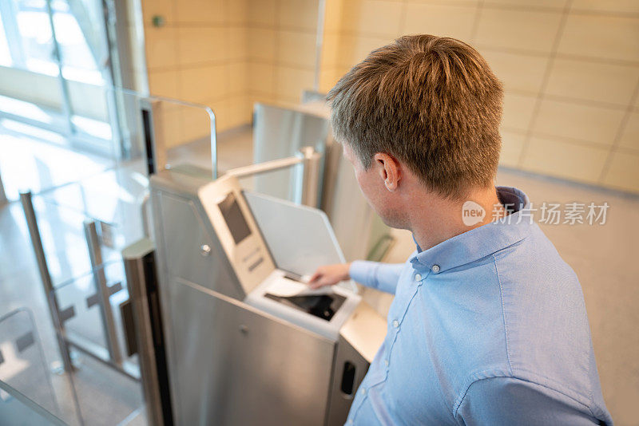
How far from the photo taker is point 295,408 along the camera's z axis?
1.22 metres

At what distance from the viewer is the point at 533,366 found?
0.52 m

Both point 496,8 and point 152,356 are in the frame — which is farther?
point 496,8

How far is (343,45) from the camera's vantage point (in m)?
4.76

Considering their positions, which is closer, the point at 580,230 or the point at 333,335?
the point at 333,335

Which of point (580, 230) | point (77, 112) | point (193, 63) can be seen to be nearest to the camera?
point (580, 230)

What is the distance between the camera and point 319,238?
4.02 ft

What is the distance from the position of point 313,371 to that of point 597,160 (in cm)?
410

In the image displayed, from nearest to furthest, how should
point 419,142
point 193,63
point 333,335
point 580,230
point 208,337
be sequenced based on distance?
1. point 419,142
2. point 333,335
3. point 208,337
4. point 580,230
5. point 193,63

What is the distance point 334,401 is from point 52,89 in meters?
3.29

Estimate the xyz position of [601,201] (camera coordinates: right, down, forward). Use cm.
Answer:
(273, -11, 383)

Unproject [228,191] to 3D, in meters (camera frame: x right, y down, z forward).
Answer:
(-0.27, -0.07, 1.19)

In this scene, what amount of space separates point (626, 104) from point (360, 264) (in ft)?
13.0

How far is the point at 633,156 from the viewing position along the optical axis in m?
3.81

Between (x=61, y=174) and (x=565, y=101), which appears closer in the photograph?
(x=61, y=174)

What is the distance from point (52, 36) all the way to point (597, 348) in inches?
170

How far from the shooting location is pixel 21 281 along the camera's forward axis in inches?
93.2

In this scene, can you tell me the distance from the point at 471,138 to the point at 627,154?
13.9 feet

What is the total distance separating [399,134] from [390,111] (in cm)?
4

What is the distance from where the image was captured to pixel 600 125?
3861 millimetres

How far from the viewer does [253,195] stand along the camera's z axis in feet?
4.04

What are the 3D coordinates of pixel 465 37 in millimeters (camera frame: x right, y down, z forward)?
(1506, -1819, 4090)

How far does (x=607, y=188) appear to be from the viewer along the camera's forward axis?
4.01m
